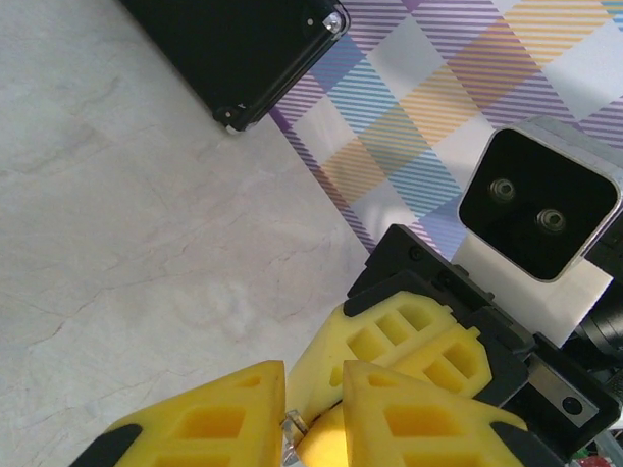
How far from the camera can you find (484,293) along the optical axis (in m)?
0.15

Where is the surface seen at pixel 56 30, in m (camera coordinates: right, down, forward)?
(-0.277, -0.221, 0.429)

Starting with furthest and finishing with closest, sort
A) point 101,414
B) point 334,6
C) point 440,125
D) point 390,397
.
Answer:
point 440,125, point 334,6, point 101,414, point 390,397

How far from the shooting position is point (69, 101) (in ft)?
1.30

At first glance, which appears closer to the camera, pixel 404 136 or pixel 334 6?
pixel 334 6

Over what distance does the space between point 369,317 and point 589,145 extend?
89 millimetres

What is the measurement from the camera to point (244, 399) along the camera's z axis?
0.236 feet

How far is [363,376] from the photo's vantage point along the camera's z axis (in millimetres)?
76

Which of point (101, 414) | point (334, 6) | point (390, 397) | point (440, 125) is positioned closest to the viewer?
point (390, 397)

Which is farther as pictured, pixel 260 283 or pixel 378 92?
pixel 378 92

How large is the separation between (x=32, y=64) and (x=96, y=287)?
23.9 centimetres

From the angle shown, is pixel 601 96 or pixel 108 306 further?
pixel 601 96

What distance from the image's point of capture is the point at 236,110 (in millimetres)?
515

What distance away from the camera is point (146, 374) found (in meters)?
0.32

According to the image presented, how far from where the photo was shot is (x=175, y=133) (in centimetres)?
48.1

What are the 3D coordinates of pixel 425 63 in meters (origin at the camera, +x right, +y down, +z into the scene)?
(0.169, -0.252, 0.588)

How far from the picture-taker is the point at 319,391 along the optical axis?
0.10 metres

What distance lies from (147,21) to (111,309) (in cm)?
38.4

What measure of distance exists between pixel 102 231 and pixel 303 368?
301mm

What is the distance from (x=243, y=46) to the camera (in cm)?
47.4

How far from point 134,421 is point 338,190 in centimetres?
67.2

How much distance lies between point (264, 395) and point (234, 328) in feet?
1.12

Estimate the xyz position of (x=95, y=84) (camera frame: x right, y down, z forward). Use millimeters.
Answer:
(-235, -163, 431)
